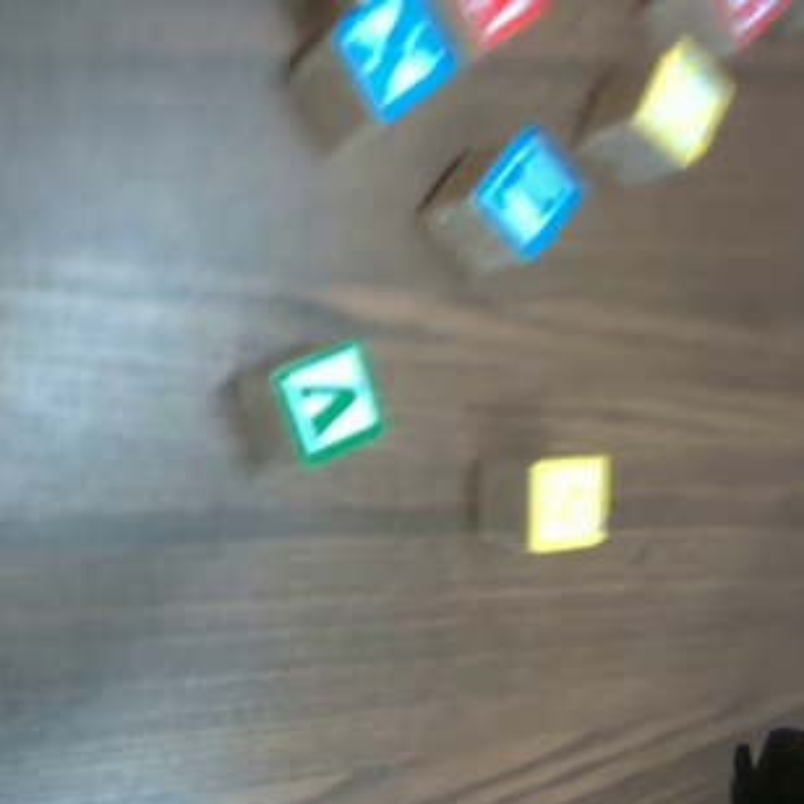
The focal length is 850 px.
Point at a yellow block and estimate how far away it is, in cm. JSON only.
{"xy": [565, 481], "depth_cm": 27.4}
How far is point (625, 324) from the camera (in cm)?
31.9
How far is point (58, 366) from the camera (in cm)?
24.0
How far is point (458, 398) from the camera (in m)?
0.293
